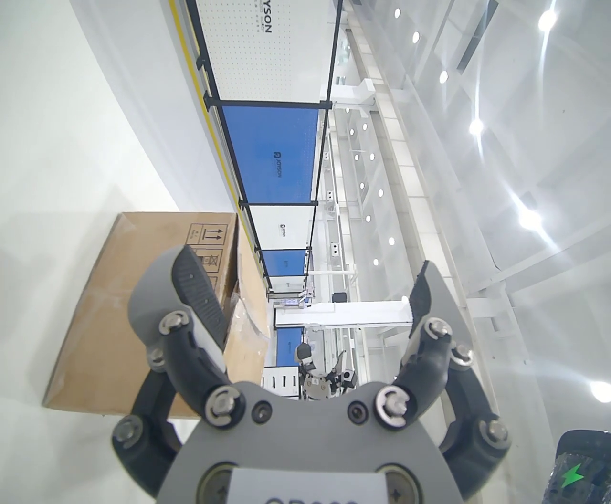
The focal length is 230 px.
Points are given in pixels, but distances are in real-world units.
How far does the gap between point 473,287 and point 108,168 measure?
605.0 cm

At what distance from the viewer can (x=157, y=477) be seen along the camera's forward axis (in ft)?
0.180

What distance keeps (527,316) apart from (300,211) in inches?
171.96

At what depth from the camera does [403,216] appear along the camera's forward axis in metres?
6.485

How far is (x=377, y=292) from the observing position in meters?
7.010

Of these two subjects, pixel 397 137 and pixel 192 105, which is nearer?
pixel 192 105

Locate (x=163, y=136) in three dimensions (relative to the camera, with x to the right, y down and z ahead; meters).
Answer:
(-0.922, -0.727, 1.387)

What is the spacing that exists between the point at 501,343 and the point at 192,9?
641.6 cm

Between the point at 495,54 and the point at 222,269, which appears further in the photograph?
the point at 495,54

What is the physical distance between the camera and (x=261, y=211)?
11.288ft

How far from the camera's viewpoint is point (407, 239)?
248.39 inches

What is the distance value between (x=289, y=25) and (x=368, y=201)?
628.1 centimetres

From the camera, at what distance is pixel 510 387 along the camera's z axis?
12.910ft

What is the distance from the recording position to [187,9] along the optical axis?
1.469m

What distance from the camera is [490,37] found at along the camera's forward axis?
3778 mm

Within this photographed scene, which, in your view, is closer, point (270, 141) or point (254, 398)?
point (254, 398)

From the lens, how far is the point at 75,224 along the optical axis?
239mm

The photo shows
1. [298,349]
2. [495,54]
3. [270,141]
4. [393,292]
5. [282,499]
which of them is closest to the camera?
[282,499]

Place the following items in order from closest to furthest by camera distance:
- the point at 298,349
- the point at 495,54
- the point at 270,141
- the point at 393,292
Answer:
the point at 298,349 < the point at 270,141 < the point at 495,54 < the point at 393,292

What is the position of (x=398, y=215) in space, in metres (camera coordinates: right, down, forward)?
(2.536, -1.050, 6.532)

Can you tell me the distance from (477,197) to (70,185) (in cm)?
589.6

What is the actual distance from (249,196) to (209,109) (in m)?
1.230

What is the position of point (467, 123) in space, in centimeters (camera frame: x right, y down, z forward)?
(332.7, -272.6, 464.2)
